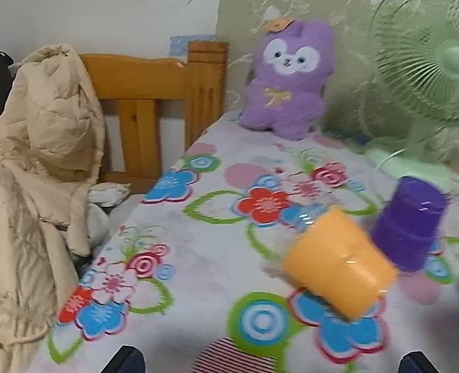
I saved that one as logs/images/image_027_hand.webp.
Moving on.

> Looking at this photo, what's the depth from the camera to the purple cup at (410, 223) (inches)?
Measured from the camera, the purple cup at (410, 223) is 9.2 inches away.
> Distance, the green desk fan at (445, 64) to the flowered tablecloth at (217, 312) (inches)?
From the green desk fan at (445, 64) to the flowered tablecloth at (217, 312) it is 14.8 inches.
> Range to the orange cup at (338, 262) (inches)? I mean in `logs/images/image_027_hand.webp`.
The z-distance from the camera to the orange cup at (338, 262) is 7.7 inches.
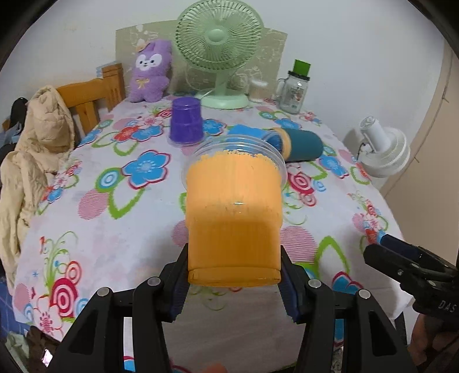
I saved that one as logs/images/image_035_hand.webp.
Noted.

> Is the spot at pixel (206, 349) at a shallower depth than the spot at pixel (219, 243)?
No.
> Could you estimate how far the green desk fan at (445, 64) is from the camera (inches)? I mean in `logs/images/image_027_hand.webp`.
The distance between the camera and the green desk fan at (445, 64) comes out to 11.2 inches.
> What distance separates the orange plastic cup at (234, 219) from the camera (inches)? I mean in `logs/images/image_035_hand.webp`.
Seen from the camera, the orange plastic cup at (234, 219) lies at a depth of 3.3 inches.
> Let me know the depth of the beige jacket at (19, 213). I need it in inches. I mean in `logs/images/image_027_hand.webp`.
The estimated depth of the beige jacket at (19, 213) from the camera is 12.7 inches.
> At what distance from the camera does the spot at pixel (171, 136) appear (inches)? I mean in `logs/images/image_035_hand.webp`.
The distance between the camera and the spot at pixel (171, 136) comes out to 12.3 inches.
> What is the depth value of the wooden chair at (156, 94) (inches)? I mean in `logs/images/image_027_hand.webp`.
The wooden chair at (156, 94) has a depth from the camera of 23.7 inches.
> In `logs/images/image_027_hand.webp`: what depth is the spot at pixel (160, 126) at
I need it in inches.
Along the camera's viewing axis, the spot at pixel (160, 126) is 26.6 inches out.
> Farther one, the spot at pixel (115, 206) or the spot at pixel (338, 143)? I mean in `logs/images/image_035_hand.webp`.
Between the spot at pixel (115, 206) and the spot at pixel (338, 143), the more distant from the lens is the spot at pixel (338, 143).
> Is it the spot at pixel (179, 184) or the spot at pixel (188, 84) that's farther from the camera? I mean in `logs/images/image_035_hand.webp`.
Of the pair the spot at pixel (179, 184) and the spot at pixel (188, 84), the one farther out is the spot at pixel (188, 84).
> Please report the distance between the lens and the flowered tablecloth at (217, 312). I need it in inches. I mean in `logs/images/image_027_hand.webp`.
The distance from the camera to the flowered tablecloth at (217, 312) is 8.4 inches.
